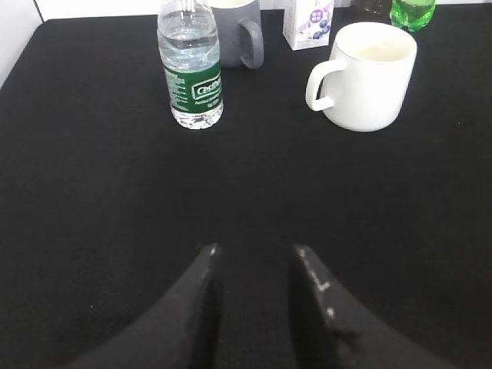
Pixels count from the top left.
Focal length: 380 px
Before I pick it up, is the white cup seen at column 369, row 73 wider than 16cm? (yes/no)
no
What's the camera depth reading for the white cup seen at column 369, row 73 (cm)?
36.9cm
